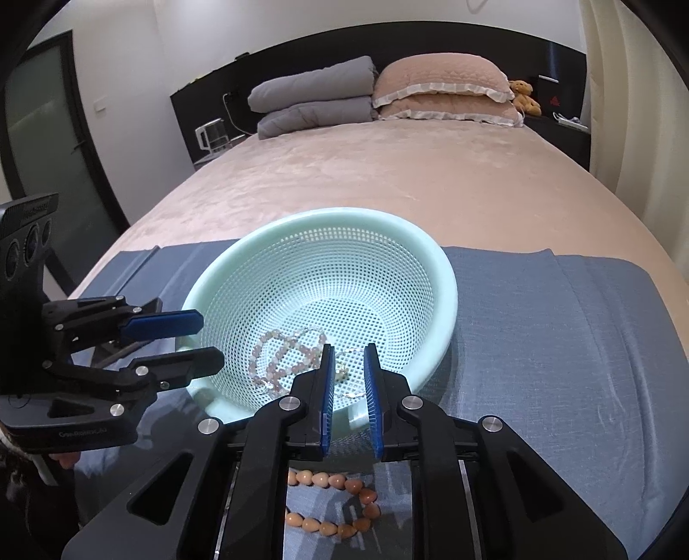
**For this image, determine the depth of the blue cloth seen at (x=538, y=327). [cm]**
About 19.2 cm.

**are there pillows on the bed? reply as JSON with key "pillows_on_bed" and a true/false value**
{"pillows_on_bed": true}

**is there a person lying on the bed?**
no, nobody's on it

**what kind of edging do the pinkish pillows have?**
white ruffled trim

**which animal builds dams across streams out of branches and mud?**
the beaver

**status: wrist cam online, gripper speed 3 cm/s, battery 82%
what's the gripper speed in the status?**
3 cm/s

